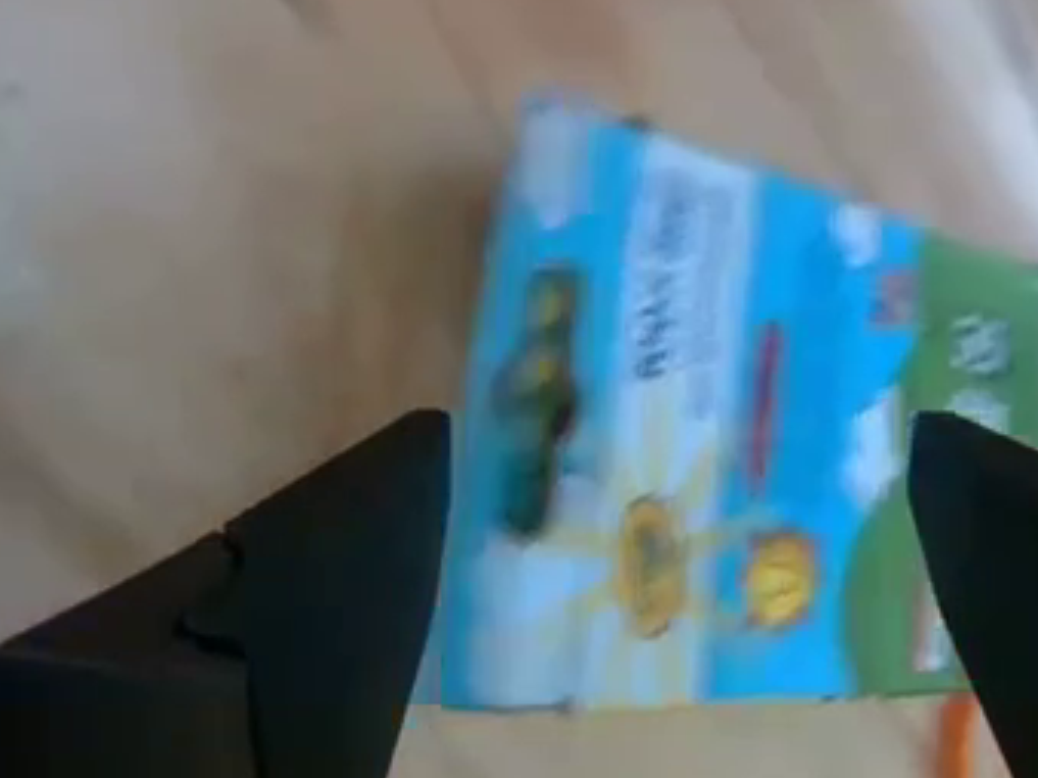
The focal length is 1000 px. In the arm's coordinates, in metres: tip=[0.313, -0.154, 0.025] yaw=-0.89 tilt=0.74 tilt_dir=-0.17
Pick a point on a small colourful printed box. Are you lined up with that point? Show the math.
Small colourful printed box: at (718, 415)
Spot straight below the gripper: (605, 442)
Gap right in the picture ~ 0.018 m
Gap up in the picture ~ 0.003 m
Picture right, in the arm's axes = (cos(yaw), sin(yaw)) = (cos(-0.89), sin(-0.89)) = (0.629, -0.777)
Picture up, in the arm's axes = (-sin(yaw), cos(yaw)) = (0.777, 0.629)
Move = gap right * picture right + gap up * picture up = 0.018 * (0.629, -0.777) + 0.003 * (0.777, 0.629) = (0.014, -0.012) m
New position = tip + move = (0.313, -0.154) + (0.014, -0.012) = (0.327, -0.166) m
Length of the move = sqrt(0.014**2 + (-0.012)**2) = 0.018 m
Lined up (within 0.02 m)? 0.018 < 0.02, so yes
